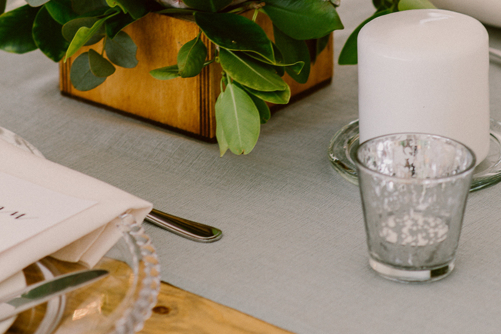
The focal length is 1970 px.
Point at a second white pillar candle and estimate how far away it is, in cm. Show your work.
Location: (425, 76)
Endpoints: (360, 32), (488, 120)
Size in pixels = sqrt((488 - 360)^2 + (120 - 32)^2) = 155 px
Real size ≈ 8.5 cm
Depth = focal length * real size / size in pixels = 1970 * 8.5 / 155 = 108.0 cm
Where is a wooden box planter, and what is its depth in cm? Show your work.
Location: (177, 92)
Endpoints: (60, 83), (332, 74)
Size in pixels = sqrt((332 - 60)^2 + (83 - 74)^2) = 272 px
Real size ≈ 16.1 cm
Depth = focal length * real size / size in pixels = 1970 * 16.1 / 272 = 116.6 cm
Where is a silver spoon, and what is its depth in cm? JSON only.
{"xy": [151, 217], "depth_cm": 107.5}
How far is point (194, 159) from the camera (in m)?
1.141
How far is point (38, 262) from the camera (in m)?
1.014
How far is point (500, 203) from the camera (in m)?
1.098
